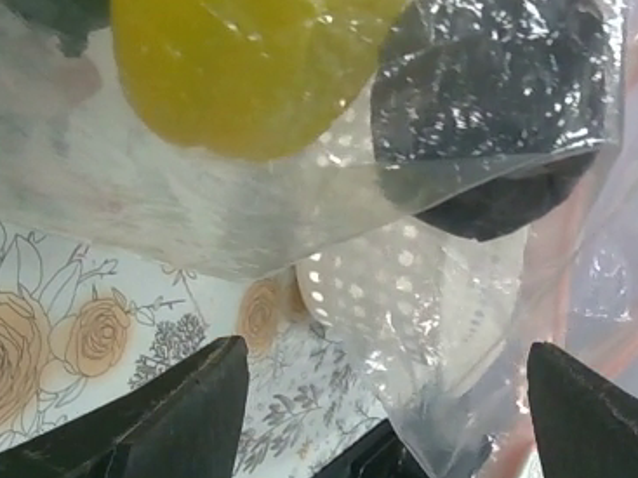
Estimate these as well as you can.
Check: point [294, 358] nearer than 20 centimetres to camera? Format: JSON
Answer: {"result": false}
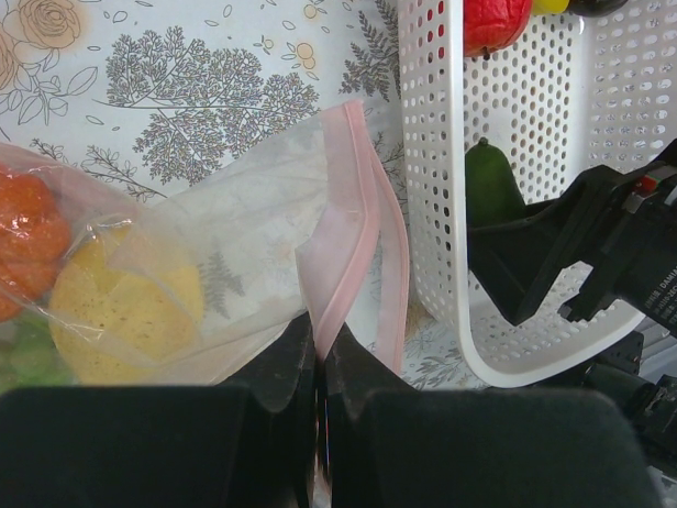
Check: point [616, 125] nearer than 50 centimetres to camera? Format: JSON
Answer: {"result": true}
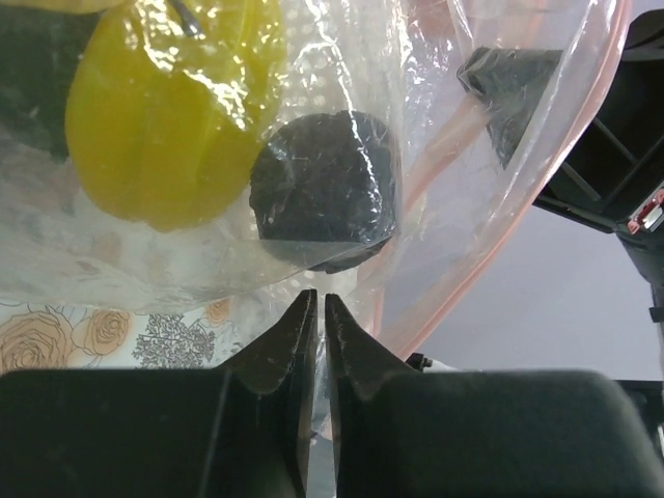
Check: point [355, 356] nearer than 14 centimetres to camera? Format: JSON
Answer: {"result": true}
